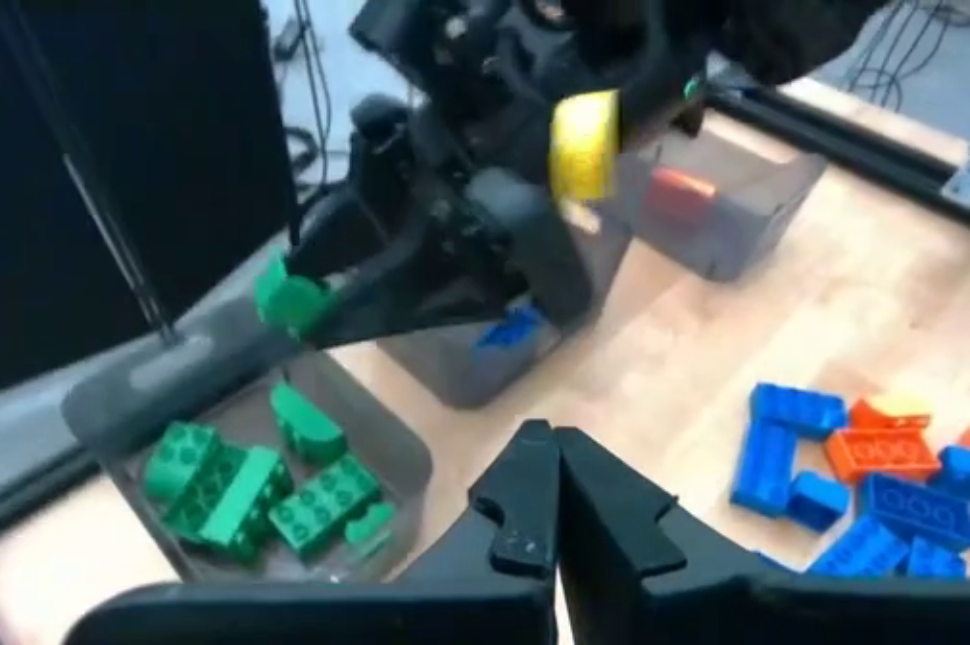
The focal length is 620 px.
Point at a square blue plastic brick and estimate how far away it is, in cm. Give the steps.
Position in the image: (811, 411)
Opposite edges: (749, 402), (845, 421)
Size in pixels = √((845 - 749)² + (421 - 402)²) = 98 px
Actual size ≈ 6.9 cm
Depth = focal length × actual size / size in pixels = 620 × 6.9 / 98 = 43.7 cm
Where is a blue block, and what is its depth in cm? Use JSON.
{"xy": [917, 509], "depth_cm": 41.2}
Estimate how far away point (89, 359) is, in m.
1.458
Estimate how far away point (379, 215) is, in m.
0.295
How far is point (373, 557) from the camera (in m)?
0.344
